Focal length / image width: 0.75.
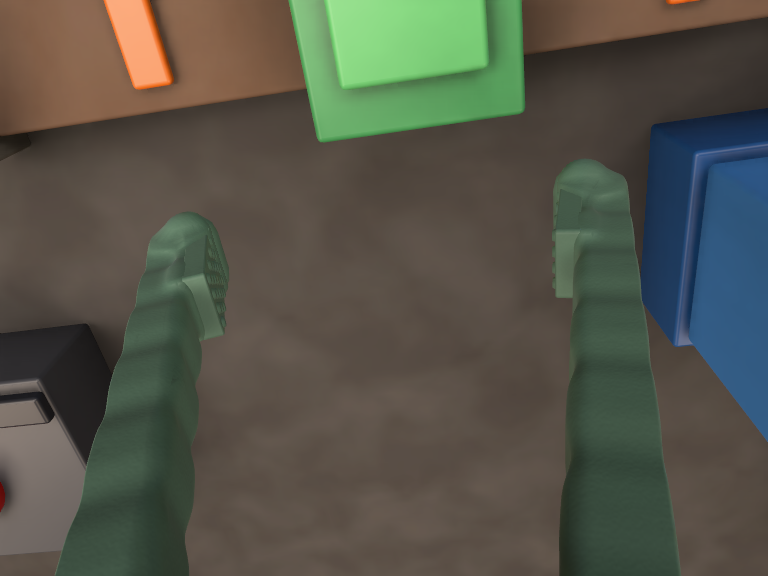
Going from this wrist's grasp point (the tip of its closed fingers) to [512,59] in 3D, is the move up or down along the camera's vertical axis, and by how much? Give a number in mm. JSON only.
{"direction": "up", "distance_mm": 48}

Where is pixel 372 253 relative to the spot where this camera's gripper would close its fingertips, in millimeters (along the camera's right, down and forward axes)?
(-6, 2, 117)

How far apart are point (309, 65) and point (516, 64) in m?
0.06

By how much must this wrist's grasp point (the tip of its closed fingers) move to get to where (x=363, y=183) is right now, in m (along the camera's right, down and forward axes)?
(-0.010, -0.030, 0.100)

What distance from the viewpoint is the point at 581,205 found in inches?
5.55

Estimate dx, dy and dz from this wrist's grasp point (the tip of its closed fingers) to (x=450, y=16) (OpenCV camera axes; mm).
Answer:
(18, -56, -13)

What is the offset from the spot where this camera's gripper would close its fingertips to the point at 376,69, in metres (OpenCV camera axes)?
(-0.002, -0.044, -0.006)

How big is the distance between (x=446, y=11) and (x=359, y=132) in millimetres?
44

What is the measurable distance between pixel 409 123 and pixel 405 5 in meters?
0.03

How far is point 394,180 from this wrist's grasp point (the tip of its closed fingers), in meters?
0.10

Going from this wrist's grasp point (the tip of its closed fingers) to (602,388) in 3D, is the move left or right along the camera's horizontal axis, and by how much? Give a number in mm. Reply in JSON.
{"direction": "right", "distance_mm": 32}

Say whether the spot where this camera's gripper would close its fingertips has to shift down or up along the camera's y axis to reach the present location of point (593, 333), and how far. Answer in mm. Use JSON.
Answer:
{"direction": "down", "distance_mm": 27}

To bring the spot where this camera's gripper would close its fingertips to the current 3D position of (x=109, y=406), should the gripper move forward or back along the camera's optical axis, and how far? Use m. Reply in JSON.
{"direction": "back", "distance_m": 0.072}

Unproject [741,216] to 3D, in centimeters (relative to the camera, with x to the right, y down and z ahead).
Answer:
(12.2, -2.4, 19.8)

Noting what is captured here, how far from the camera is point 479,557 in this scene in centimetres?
40.1

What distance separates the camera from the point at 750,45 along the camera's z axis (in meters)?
0.24

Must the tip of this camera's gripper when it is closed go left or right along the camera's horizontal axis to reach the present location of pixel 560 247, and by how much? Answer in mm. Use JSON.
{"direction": "right", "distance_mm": 40}

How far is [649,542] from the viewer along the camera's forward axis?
0.06 metres

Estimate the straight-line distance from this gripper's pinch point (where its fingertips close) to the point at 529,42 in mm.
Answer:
101

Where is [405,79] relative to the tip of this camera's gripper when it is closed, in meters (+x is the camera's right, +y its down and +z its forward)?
(0.006, -0.042, -0.004)
